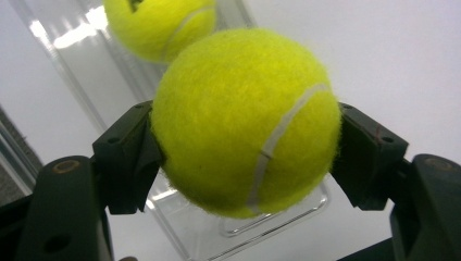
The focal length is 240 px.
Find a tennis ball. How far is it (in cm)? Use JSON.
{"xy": [245, 116], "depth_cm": 6.8}
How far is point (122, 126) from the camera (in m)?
0.08
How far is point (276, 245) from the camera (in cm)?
23.8
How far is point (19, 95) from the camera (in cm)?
18.8
